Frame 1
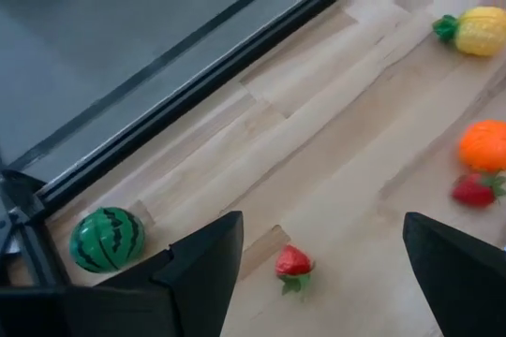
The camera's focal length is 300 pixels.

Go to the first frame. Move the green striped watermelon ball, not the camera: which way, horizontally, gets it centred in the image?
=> right
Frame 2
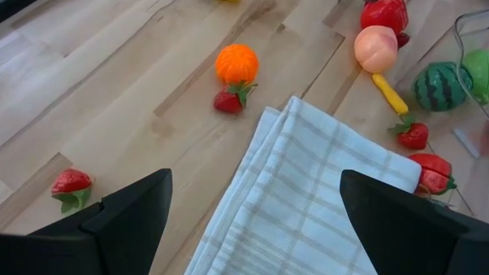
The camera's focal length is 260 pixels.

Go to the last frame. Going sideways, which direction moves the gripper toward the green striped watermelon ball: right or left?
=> right
